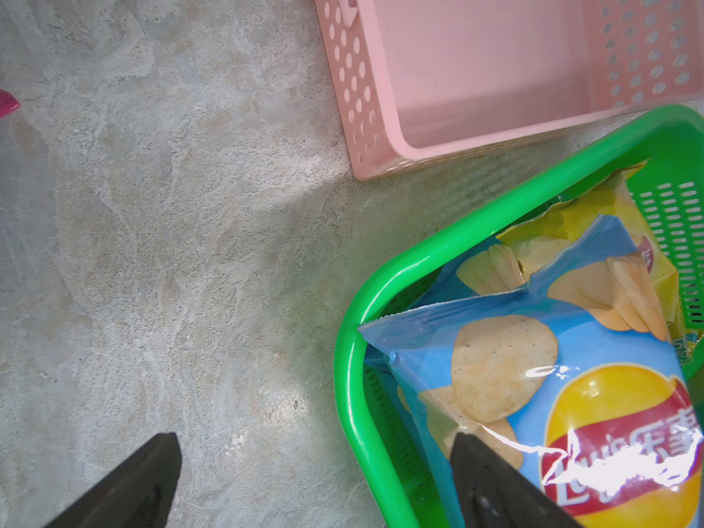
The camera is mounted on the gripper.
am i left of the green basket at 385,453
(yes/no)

yes

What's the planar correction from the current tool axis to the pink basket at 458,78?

13.1 centimeters to the right, then 11.6 centimeters up

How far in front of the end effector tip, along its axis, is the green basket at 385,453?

around 4.2 centimeters

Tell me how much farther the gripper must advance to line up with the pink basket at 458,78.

around 26.0 centimeters

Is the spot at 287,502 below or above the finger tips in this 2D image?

below

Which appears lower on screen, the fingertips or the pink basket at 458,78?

the fingertips

